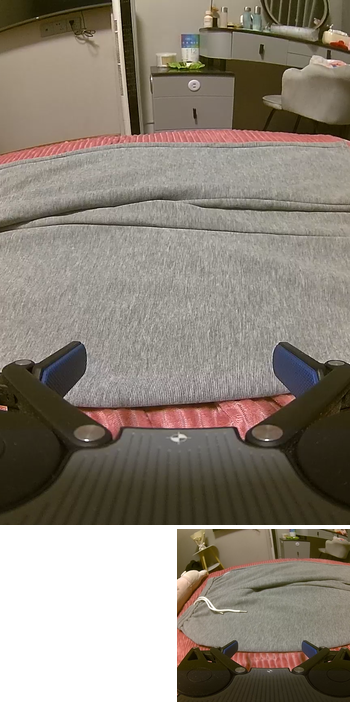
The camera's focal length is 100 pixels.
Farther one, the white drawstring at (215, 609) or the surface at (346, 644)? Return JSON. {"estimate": "white drawstring at (215, 609)"}
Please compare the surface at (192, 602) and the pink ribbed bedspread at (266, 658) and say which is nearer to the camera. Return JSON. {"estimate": "pink ribbed bedspread at (266, 658)"}
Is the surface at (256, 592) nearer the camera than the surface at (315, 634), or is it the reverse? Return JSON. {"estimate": "surface at (315, 634)"}
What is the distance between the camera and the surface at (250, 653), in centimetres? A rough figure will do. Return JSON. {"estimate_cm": 20}
